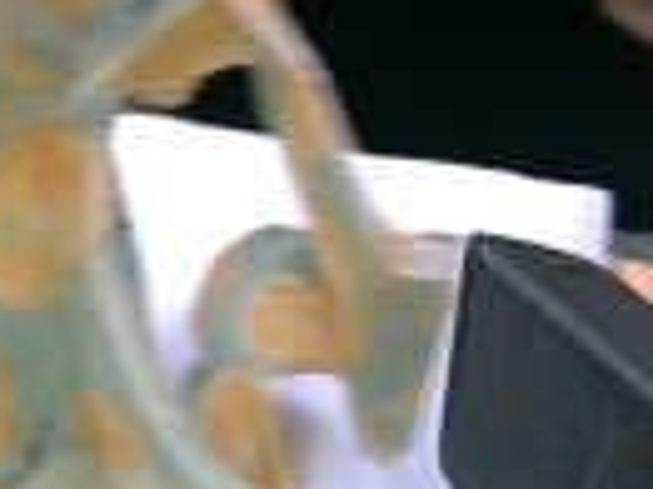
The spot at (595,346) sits 9.2 cm from the camera.
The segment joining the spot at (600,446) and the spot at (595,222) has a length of 35.4 cm.
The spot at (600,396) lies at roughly 9.1 cm from the camera.
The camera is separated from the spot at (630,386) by 8.7 cm.
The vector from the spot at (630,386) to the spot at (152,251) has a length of 32.4 cm.
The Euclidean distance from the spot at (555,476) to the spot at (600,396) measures 1.0 cm.
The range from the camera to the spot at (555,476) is 9.7 cm.
